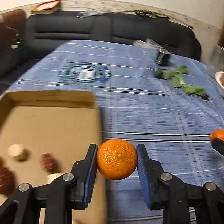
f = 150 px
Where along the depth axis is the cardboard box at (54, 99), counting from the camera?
Roughly 28.9 centimetres.
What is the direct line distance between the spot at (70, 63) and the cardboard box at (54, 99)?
Roughly 22.7 centimetres in a straight line.
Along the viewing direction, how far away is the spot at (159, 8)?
Estimated at 120.6 centimetres.
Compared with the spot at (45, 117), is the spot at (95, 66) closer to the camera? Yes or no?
no
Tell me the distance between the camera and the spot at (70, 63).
Close to 46.9 centimetres.
